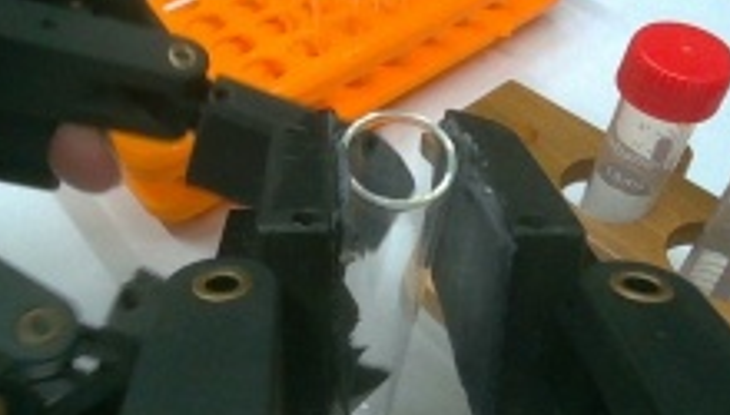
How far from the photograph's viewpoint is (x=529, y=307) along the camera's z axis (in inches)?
3.10

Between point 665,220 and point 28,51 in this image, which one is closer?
point 28,51

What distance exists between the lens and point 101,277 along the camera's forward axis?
27.5 centimetres

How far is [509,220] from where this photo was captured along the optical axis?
77 millimetres

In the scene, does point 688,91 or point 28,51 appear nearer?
point 28,51

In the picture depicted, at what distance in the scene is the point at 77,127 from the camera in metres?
0.15

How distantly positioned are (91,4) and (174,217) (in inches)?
5.83

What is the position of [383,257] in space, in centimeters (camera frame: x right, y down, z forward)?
(0.2, 0.6, 8.9)

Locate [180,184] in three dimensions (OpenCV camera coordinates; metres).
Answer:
(-0.071, -0.009, 0.272)

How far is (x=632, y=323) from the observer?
6.6cm

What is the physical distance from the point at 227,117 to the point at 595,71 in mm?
267

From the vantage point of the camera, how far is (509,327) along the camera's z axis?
0.08 m

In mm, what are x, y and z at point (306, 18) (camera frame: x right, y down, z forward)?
(-25, -82, 305)

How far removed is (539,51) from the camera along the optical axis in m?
0.36

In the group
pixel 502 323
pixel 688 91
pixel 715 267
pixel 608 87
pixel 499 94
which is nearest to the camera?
pixel 502 323

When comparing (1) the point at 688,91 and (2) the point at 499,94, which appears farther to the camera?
(2) the point at 499,94

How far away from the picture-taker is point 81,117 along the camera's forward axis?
0.13 metres

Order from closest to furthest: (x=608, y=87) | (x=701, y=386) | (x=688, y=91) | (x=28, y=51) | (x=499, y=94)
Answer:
(x=701, y=386), (x=28, y=51), (x=688, y=91), (x=499, y=94), (x=608, y=87)

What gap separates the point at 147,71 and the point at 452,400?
160 mm

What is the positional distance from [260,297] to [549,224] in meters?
0.03

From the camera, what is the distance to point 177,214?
273 mm

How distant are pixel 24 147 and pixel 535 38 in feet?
0.93
